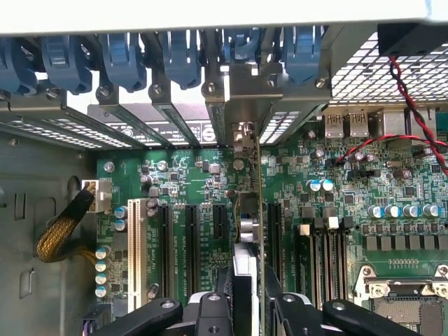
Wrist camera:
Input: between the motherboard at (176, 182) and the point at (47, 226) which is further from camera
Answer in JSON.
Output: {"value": "motherboard at (176, 182)"}
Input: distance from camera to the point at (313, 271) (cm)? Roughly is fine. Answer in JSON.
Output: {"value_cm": 19}
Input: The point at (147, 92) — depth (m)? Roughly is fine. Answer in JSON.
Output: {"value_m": 0.11}
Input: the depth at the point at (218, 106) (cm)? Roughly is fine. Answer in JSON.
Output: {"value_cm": 11}
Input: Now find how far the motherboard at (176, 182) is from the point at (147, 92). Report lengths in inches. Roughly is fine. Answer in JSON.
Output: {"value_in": 4}
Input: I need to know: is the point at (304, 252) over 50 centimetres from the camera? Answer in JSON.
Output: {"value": false}
